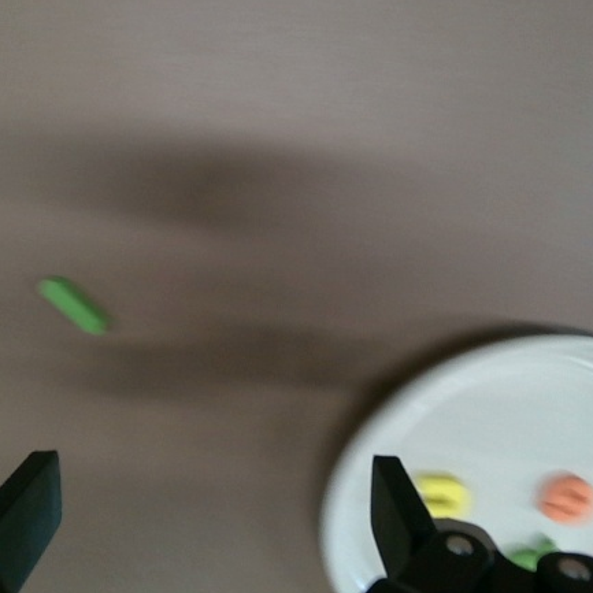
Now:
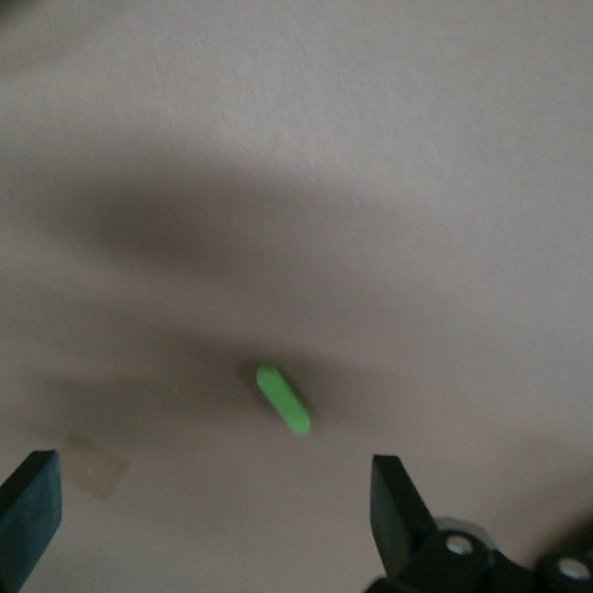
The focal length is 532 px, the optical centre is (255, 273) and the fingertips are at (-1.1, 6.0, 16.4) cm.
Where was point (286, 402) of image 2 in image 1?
[73, 306]
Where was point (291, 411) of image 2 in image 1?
[76, 313]
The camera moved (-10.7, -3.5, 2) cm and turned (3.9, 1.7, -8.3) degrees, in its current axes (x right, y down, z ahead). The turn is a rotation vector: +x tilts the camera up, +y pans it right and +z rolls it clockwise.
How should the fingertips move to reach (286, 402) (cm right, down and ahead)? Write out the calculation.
Match in image 1: (73, 306)
Lens distortion: small
Corrected for the turn = (73, 306) rotated by (-3.9, -1.7, 8.3) degrees = (49, 315)
Shift in x = 49 - 286 = -237 px
Pixels from centre = 49 - 255 = -206 px
Depth = (focal length * move right - pixels from centre * move ahead) / shift = (532 * (-10.7) - (-206) * 2) / (-237) = (-5692.4 - (-412)) / (-237) = -5280.4 / (-237) = 22.3 cm
Right of the camera = (x - centre x) * depth / focal length = (286 - 255) * 22.3 / 532 = 1.3 cm
Down from the camera = (y - centre y) * depth / focal length = (402 - 273) * 22.3 / 532 = 5.4 cm
From the fingertips = (right, down, depth) - fingertips = (1.3, 5.4, 22.3) - (-1.1, 6.0, 16.4) = (2.4, -0.6, 5.9) cm
Would closing now pinch that exact spot? no
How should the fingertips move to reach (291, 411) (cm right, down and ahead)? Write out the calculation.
Match in image 1: (76, 313)
Lens distortion: small
Corrected for the turn = (76, 313) rotated by (-3.9, -1.7, 8.3) degrees = (51, 322)
Shift in x = 51 - 291 = -240 px
Pixels from centre = 51 - 255 = -204 px
Depth = (focal length * move right - pixels from centre * move ahead) / shift = (532 * (-10.7) - (-204) * 2) / (-240) = (-5692.4 - (-408)) / (-240) = -5284.4 / (-240) = 22.0 cm
Right of the camera = (x - centre x) * depth / focal length = (291 - 255) * 22.0 / 532 = 1.5 cm
Down from the camera = (y - centre y) * depth / focal length = (411 - 273) * 22.0 / 532 = 5.7 cm
From the fingertips = (right, down, depth) - fingertips = (1.5, 5.7, 22.0) - (-1.1, 6.0, 16.4) = (2.6, -0.3, 5.6) cm
Would closing now pinch that exact spot? no
